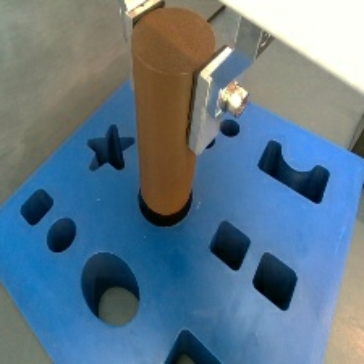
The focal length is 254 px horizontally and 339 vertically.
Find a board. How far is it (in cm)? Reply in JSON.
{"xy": [334, 233], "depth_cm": 17.8}
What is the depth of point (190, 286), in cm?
16.6
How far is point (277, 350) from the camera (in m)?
0.145
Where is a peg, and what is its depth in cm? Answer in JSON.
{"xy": [172, 112], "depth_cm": 12.5}
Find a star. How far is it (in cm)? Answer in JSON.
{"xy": [109, 147], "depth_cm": 25.4}
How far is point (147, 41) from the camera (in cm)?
12.2
